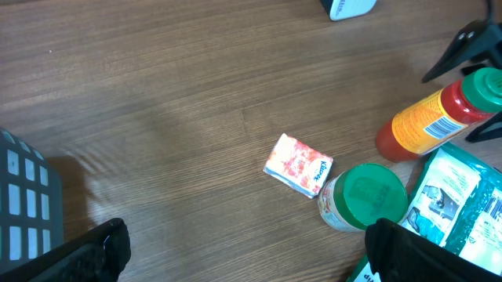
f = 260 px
breadth of the small red-and-white tissue packet: 7cm
